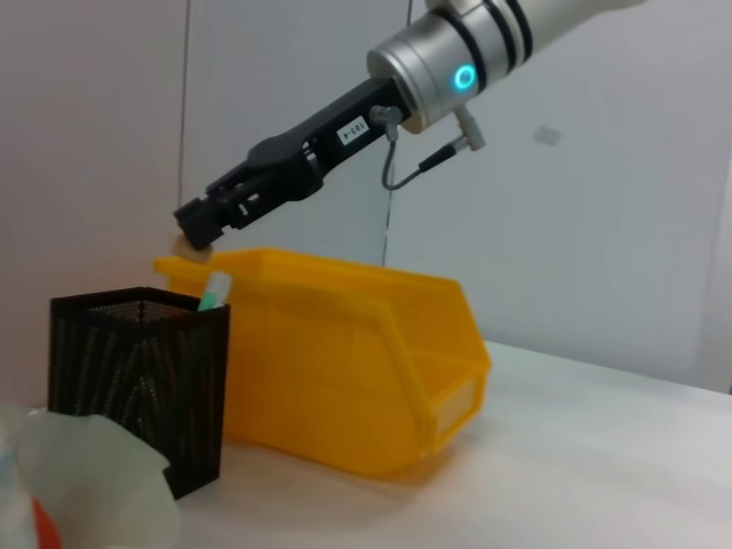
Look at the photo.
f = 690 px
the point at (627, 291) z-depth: 84.2 centimetres.
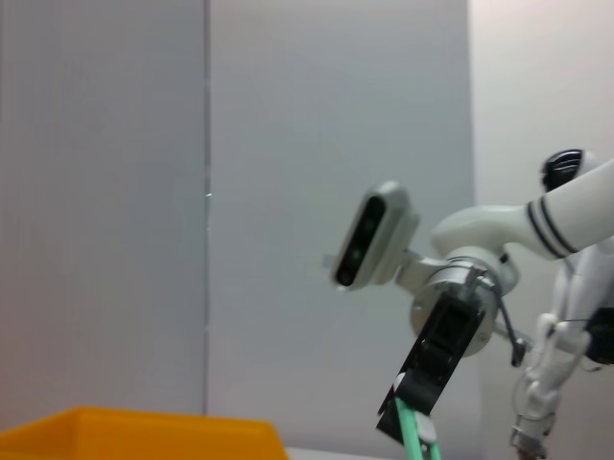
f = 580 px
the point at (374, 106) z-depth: 85.0 centimetres.
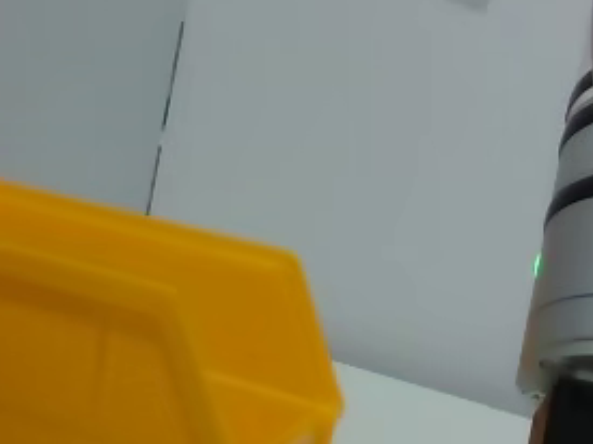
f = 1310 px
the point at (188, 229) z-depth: 58.0 centimetres.
